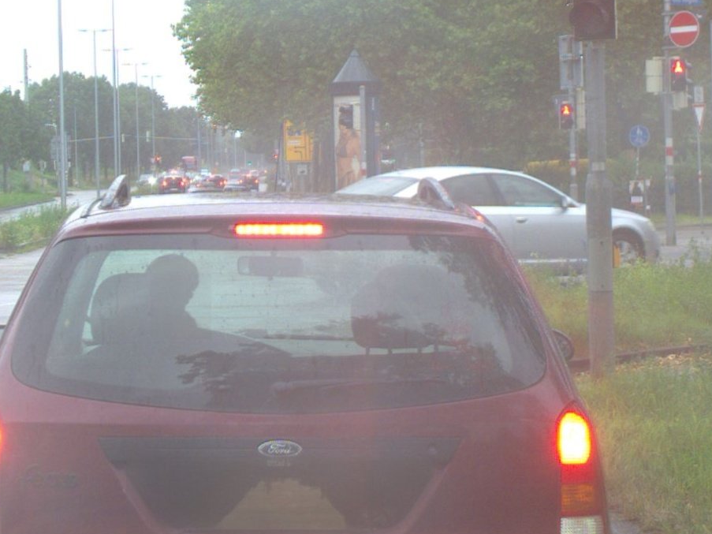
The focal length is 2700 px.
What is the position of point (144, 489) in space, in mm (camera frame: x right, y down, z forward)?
(-472, 495, 6044)

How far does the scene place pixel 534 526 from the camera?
20.1 feet

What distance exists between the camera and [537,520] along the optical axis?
611 cm

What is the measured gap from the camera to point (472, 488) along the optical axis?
241 inches

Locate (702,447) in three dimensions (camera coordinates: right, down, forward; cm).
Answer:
(154, 80, 1211)

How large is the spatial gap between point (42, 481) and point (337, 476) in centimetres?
67

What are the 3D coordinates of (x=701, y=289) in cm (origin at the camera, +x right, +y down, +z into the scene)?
(274, 17, 2157)

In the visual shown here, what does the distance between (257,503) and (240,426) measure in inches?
7.4

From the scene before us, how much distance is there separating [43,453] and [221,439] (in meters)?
0.41

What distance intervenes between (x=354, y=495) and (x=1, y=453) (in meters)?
1.03

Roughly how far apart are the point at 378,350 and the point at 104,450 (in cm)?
66

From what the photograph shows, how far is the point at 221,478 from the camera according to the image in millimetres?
6070

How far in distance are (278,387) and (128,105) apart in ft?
2.41

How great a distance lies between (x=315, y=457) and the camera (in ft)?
20.0

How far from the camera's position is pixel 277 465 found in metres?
6.08

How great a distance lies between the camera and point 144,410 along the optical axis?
19.9ft

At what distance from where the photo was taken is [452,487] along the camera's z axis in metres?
6.11

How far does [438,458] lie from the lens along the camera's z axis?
6.07 metres
